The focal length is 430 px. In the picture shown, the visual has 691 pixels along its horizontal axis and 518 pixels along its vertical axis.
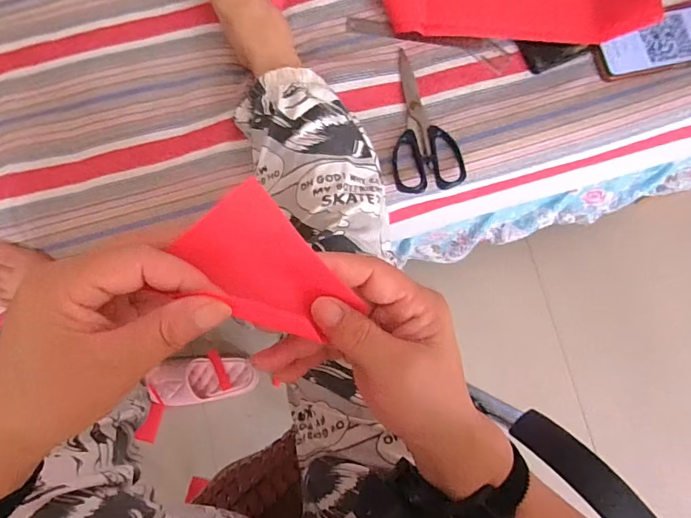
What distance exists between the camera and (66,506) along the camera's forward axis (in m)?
0.257

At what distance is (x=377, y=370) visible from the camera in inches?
8.30

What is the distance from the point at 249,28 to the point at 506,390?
1045mm

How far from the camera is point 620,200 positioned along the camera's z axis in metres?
0.813

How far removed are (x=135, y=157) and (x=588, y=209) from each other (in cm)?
74.4

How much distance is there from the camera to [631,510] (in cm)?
34.8

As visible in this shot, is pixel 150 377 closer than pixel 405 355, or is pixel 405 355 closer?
pixel 405 355

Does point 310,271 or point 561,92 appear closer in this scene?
point 310,271

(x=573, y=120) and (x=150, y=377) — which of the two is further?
(x=150, y=377)

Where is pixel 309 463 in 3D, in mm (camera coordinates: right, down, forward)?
(-38, 213, 433)

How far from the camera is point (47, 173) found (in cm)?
51.1

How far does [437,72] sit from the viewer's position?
575 millimetres

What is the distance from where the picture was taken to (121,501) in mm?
297

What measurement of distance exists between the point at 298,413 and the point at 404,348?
27.3 cm

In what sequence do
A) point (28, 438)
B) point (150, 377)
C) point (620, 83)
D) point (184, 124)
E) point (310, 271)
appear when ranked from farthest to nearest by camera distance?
1. point (150, 377)
2. point (620, 83)
3. point (184, 124)
4. point (310, 271)
5. point (28, 438)

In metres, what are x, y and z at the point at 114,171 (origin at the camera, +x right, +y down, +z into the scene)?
(-0.287, -0.107, 0.522)

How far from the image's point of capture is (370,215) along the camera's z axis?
1.570 ft

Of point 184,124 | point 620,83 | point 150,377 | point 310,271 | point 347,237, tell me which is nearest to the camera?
point 310,271

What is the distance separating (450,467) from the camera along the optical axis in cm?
24.1

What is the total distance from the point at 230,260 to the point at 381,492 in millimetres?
175

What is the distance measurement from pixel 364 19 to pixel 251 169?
0.247 metres

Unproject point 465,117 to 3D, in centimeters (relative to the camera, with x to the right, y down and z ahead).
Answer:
(14.4, -17.2, 56.2)

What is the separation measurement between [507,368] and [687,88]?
2.473 ft
